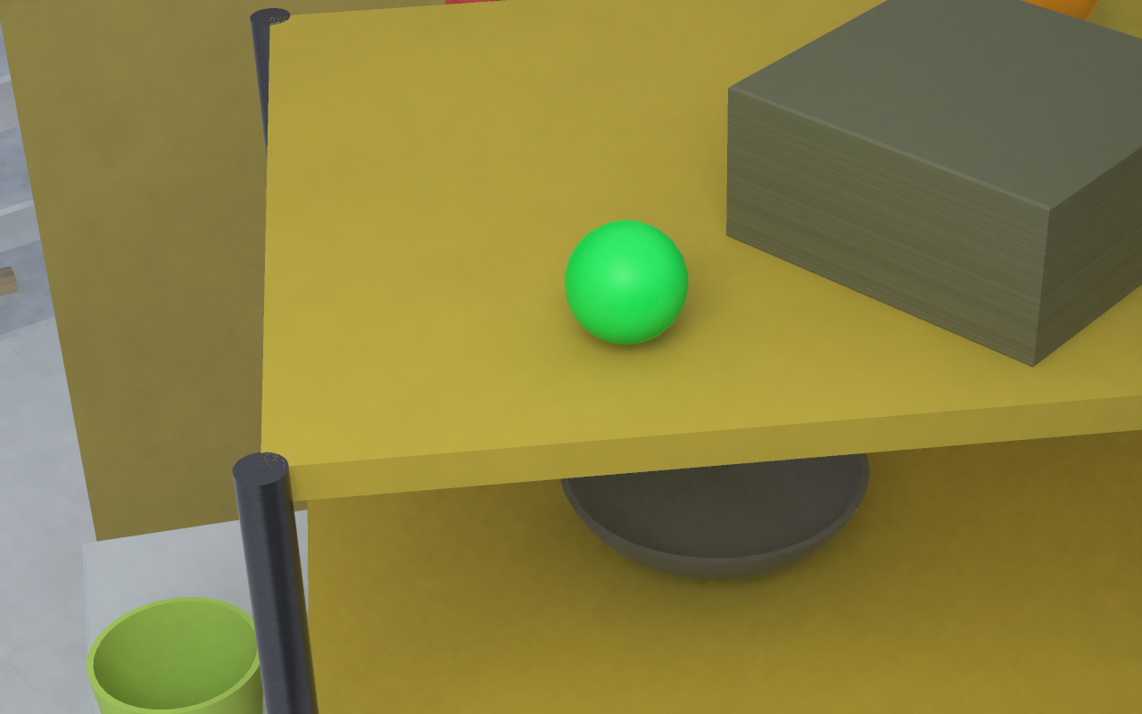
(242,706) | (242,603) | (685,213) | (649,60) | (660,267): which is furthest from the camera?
(242,603)

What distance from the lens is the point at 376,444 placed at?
68.7cm

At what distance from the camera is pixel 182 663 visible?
101.5cm

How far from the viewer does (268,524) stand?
68.0 cm

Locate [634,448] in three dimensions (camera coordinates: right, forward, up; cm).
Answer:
(1.9, 68.9, -2.8)

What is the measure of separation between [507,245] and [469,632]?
16.2cm

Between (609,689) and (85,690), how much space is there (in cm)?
130.5

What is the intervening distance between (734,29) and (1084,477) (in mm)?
233

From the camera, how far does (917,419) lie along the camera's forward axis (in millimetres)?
694

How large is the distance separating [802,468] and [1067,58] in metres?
0.227

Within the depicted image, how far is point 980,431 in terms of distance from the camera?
0.699 m

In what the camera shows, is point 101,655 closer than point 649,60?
No

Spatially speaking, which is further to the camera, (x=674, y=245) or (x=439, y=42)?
(x=439, y=42)

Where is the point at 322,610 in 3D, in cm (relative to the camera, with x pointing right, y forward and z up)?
(-9.6, 87.0, -9.8)

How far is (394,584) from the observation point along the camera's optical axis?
882mm

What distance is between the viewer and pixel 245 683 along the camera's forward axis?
95.6 centimetres

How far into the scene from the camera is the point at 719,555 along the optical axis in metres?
0.885

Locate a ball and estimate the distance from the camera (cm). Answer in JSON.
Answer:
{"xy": [626, 282], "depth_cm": 70.3}
